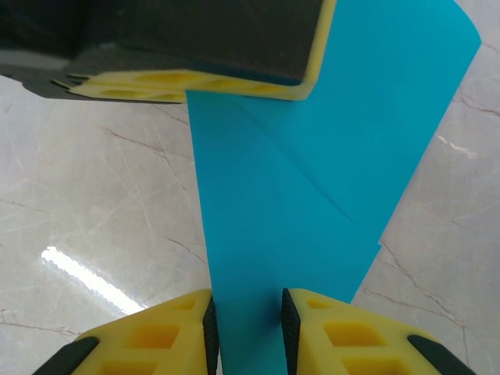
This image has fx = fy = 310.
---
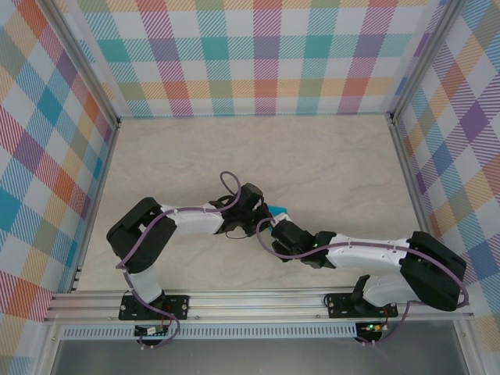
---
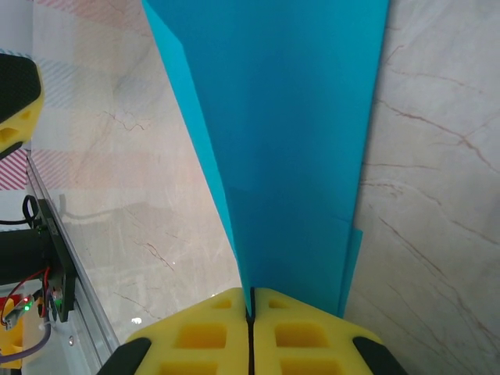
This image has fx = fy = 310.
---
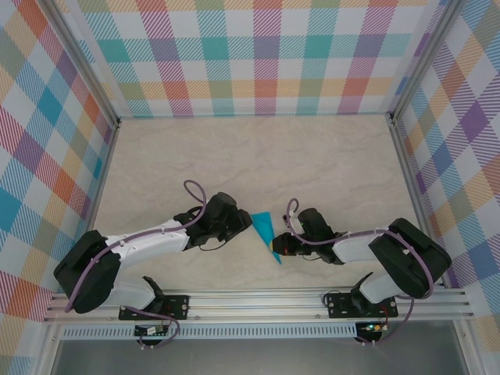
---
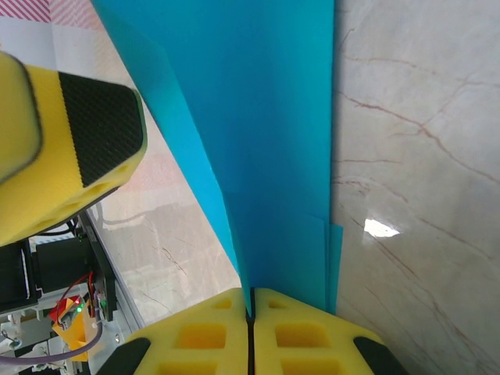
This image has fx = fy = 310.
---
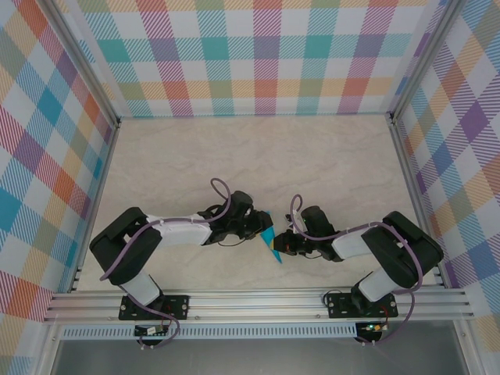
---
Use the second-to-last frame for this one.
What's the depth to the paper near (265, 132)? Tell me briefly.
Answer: Around 8.3cm.
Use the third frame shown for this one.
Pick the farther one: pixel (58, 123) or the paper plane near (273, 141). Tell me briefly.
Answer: Pixel (58, 123), by depth.
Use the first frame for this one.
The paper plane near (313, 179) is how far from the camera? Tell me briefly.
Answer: It's roughly 11.8cm from the lens.
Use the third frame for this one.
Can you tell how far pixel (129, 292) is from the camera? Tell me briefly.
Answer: Roughly 20.0cm from the viewpoint.
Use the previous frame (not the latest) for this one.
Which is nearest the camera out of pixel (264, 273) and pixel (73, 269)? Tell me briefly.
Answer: pixel (264, 273)
